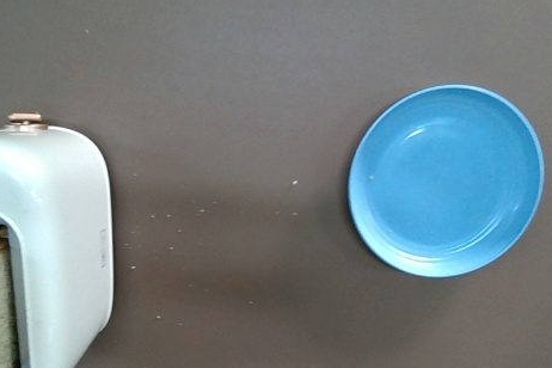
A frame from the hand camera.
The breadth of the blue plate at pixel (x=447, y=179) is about 197 millimeters.
